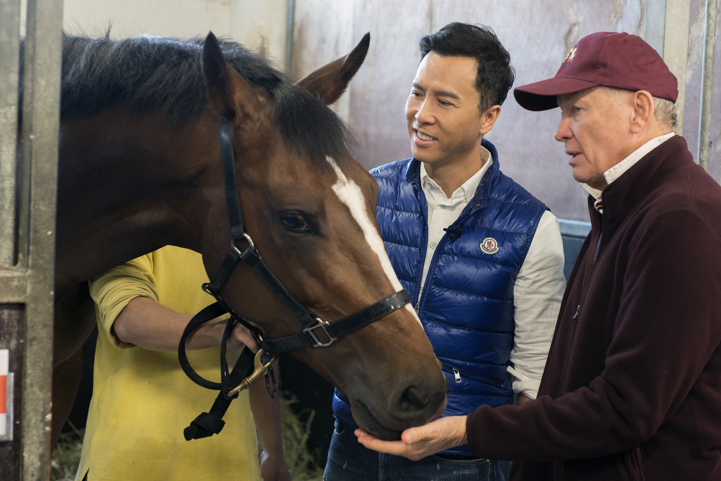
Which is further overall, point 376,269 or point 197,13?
point 197,13

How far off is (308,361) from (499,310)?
44 centimetres

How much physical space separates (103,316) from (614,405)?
2.82 ft

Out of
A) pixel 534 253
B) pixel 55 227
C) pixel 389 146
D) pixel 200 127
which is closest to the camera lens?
pixel 55 227

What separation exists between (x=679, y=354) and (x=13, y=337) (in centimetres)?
84

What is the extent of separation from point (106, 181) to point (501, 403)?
2.89ft

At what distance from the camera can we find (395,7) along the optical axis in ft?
12.5

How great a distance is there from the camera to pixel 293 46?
14.8ft

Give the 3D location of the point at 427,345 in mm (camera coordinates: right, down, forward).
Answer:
(103, 162, 1094)

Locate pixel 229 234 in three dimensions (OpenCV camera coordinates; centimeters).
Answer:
(-21, -1, 116)

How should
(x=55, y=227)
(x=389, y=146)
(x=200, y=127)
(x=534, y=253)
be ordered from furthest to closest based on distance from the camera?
(x=389, y=146) → (x=534, y=253) → (x=200, y=127) → (x=55, y=227)

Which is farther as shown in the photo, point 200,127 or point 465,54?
point 465,54

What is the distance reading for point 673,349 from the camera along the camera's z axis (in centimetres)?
96

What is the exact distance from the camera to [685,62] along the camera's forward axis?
64.6 inches

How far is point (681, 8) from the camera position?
5.38 feet

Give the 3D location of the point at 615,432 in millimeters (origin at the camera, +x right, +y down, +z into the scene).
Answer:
(364, 274, 1006)

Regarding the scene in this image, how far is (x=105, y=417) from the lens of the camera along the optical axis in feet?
4.15

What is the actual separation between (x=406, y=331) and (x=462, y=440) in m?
0.21

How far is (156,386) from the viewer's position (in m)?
1.29

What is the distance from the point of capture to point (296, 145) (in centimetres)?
114

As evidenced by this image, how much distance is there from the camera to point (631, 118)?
115 cm

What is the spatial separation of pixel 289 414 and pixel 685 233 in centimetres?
297

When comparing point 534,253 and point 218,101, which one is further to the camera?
point 534,253
